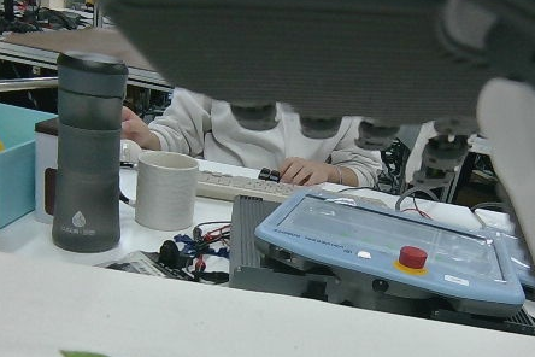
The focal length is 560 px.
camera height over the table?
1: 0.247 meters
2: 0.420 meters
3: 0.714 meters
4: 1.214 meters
1
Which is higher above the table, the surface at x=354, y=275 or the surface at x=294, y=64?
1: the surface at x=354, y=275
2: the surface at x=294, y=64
2
